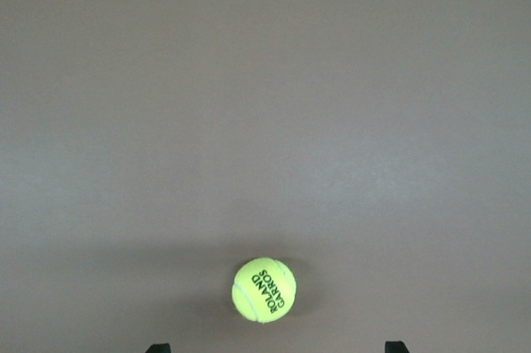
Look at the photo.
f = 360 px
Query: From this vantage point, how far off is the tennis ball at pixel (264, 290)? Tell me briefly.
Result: The tennis ball at pixel (264, 290) lies at roughly 36.4 centimeters from the camera.
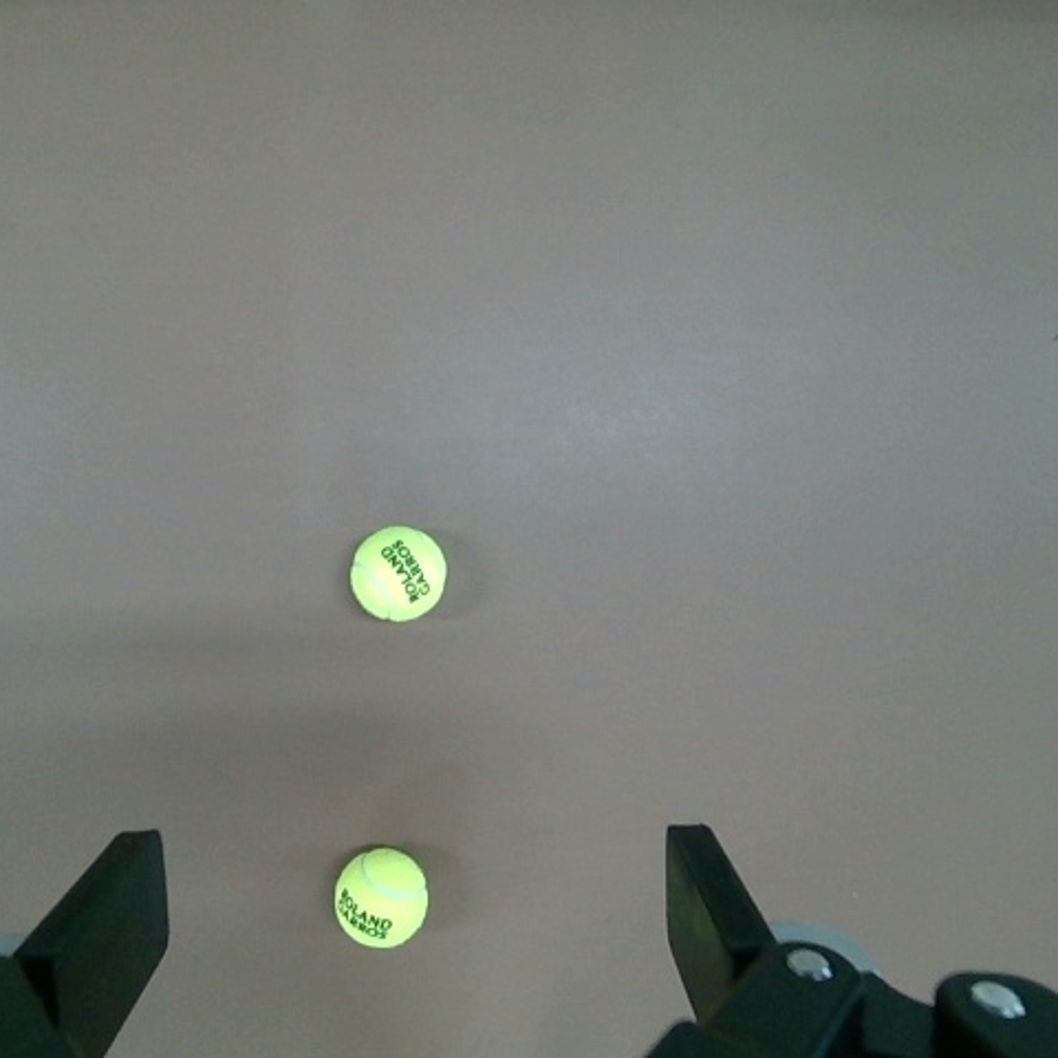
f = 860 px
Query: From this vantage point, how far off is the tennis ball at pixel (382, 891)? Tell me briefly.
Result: The tennis ball at pixel (382, 891) lies at roughly 61.0 centimeters from the camera.
